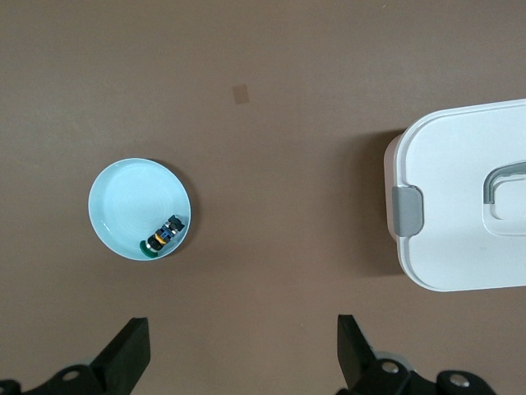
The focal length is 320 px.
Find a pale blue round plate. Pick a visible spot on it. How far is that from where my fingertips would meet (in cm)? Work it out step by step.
Where the fingertips would meet: at (245, 321), depth ≈ 16.4 cm
Pale blue round plate: at (136, 193), depth ≈ 57.4 cm
Forward = object depth − fingertip depth = 57.4 − 16.4 = 41.0 cm
Right of the fingertips ≈ -22.4 cm
Down from the fingertips ≈ -7.6 cm
Distance = √(forward² + right² + down²) = √(41.0² + (-22.4)² + (-7.6)²) = 47.3 cm
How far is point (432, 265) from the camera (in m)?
0.415
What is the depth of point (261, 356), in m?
0.620
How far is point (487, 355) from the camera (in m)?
0.595
